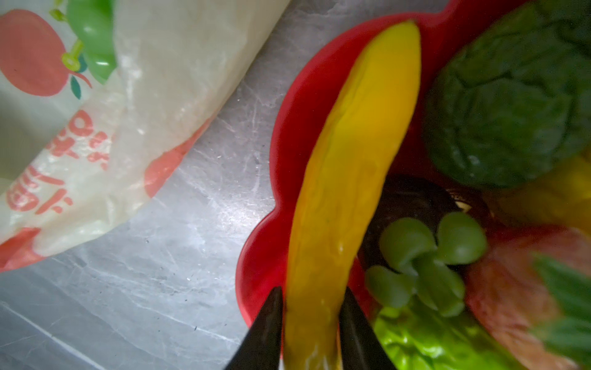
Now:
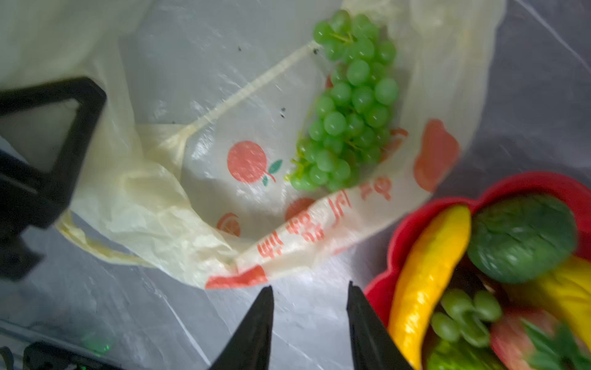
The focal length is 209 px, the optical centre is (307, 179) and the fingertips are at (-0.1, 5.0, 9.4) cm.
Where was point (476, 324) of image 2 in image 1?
[440, 274]
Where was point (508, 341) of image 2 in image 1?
[501, 298]
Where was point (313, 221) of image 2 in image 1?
[98, 126]
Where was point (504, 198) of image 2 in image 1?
[496, 15]
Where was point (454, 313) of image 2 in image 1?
[399, 261]
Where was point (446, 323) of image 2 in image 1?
[387, 280]
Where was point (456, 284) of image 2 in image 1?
[402, 210]
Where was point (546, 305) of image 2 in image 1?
[570, 216]
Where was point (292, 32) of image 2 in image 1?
out of view
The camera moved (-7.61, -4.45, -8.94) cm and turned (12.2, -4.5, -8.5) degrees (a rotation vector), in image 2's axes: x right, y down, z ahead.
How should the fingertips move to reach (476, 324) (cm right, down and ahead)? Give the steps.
Match in image 1: (440, 274)
Lens distortion: small, but non-square pixels can throw off triangulation
Estimated depth ~ 15.7 cm
Right of the camera ~ 12.7 cm
Down from the camera ~ 10.3 cm
From the fingertips = (right, down, depth) - fingertips = (12.7, 10.3, 15.7) - (-0.1, 5.0, 9.4) = (12.8, 5.3, 6.3) cm
Between the fingers? no
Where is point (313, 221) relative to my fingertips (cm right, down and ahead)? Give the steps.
Match in image 1: (98, 126)
Lens distortion: small
Corrected for the turn = (98, 126) rotated by (-12.2, 4.5, 8.5) degrees = (142, 148)
Disparity in x = 142 - 313 = -171 px
Pixels from centre = 142 - 307 = -165 px
Depth = (focal length * move right - pixels from centre * move ahead) / disparity = (209 * (-7.61) - (-165) * (-8.94)) / (-171) = (-1590.49 - 1475.1) / (-171) = -3065.59 / (-171) = 17.9 cm
Right of the camera = (x - centre x) * depth / focal length = (313 - 307) * 17.9 / 209 = 0.5 cm
Down from the camera = (y - centre y) * depth / focal length = (221 - 179) * 17.9 / 209 = 3.6 cm
From the fingertips = (right, down, depth) - fingertips = (0.5, 3.6, 17.9) - (-0.1, 5.0, 9.4) = (0.6, -1.4, 8.5) cm
Between the fingers? no
